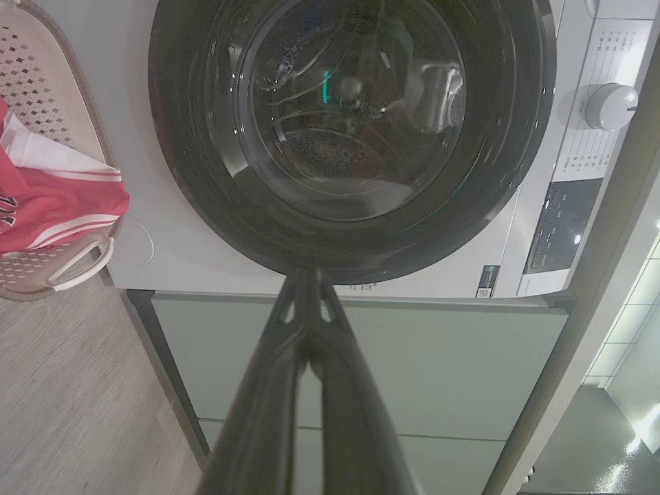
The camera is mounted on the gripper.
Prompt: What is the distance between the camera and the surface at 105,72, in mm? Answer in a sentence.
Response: The estimated depth of the surface at 105,72 from the camera is 462 millimeters.

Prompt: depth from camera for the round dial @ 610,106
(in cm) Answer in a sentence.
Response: Looking through the camera, the round dial @ 610,106 is about 43.2 centimeters away.

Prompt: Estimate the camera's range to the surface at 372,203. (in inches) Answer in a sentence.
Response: The surface at 372,203 sits 21.0 inches from the camera.

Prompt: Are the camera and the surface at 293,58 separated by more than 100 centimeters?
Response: No

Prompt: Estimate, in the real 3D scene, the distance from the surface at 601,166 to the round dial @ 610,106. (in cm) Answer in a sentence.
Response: A string stretched from the surface at 601,166 to the round dial @ 610,106 would measure 9.6 centimeters.

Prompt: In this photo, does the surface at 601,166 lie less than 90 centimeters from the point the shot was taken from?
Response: Yes

